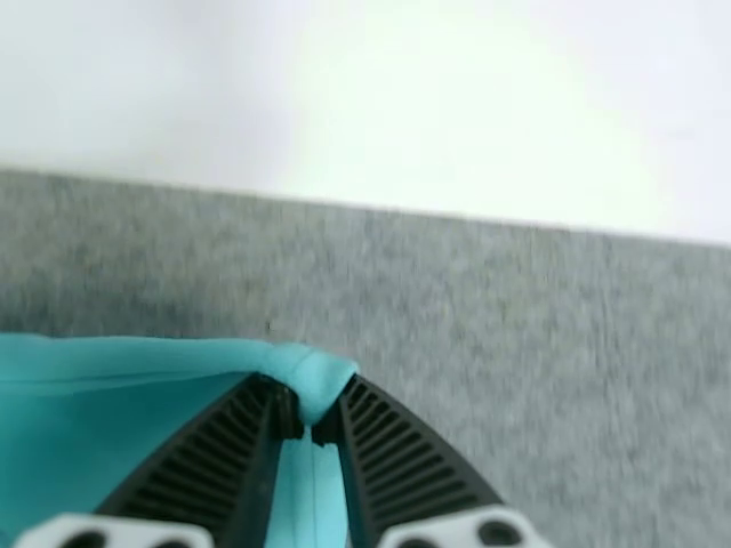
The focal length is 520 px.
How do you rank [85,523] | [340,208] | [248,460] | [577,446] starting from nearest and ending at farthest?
[85,523]
[248,460]
[577,446]
[340,208]

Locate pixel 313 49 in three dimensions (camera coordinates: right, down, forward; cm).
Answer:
(-2.2, -11.0, 26.0)

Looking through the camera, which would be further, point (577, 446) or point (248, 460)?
point (577, 446)

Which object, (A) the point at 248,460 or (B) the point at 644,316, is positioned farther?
(B) the point at 644,316

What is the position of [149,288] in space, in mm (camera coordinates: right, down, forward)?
(-127, 11, 316)

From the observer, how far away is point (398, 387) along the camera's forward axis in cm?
28.4

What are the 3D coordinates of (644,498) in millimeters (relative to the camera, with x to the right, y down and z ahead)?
(142, 113, 258)

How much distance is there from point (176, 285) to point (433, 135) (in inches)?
7.01

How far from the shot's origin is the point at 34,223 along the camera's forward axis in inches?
13.62

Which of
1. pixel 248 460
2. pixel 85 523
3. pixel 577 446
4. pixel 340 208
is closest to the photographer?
pixel 85 523

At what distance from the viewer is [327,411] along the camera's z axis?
118 millimetres

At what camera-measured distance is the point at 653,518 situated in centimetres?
25.3

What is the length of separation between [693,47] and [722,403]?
7.29 inches

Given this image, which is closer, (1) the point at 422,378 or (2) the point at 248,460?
(2) the point at 248,460

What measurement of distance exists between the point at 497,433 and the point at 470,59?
190 mm

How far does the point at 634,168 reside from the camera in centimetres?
30.6

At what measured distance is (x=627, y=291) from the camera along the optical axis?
1.037 feet

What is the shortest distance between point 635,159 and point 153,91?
279mm

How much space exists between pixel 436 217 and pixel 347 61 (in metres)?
0.122

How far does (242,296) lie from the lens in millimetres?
313

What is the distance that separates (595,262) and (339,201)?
0.168 m

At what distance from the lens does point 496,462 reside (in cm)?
26.5

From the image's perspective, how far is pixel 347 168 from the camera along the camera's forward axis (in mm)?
330
